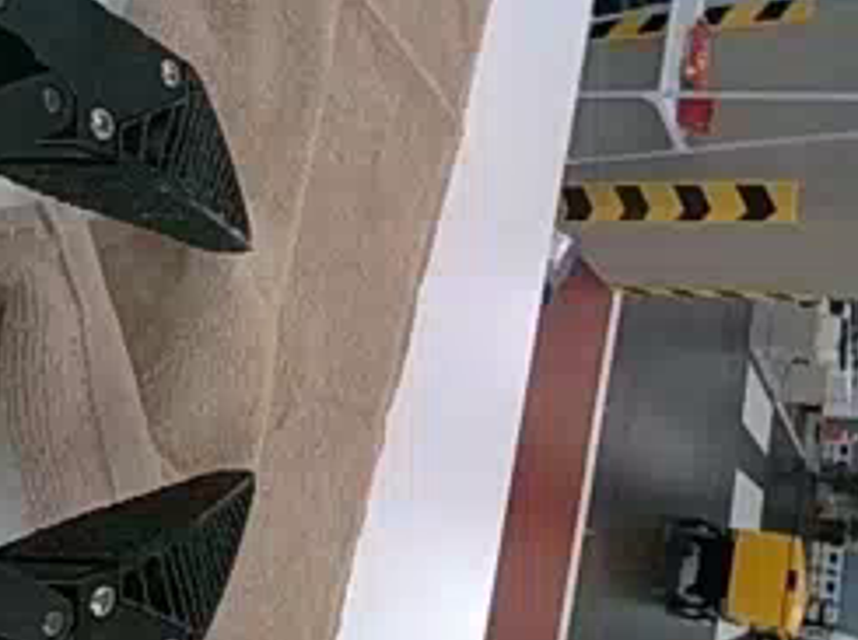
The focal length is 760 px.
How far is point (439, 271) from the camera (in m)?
0.477
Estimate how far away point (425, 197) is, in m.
0.446
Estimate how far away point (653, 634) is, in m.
4.416
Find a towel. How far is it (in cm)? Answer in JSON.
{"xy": [169, 361], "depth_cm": 27.5}
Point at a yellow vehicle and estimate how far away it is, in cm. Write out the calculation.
Pixel: (737, 568)
Edges: (730, 620), (742, 530)
Size in the image = sqrt((742 - 730)^2 + (620 - 530)^2) = 91 px
Physical size: about 53.1 cm
Depth = focal length * physical size / size in the image = 760 * 53.1 / 91 = 443.5 cm
